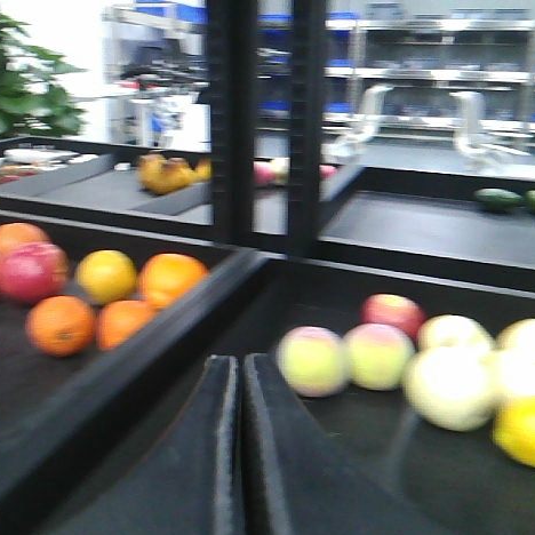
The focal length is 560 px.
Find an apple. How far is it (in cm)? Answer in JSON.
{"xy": [31, 273], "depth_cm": 81.0}
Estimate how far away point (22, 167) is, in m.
1.66
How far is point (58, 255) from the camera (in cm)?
85.2
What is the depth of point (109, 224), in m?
1.12
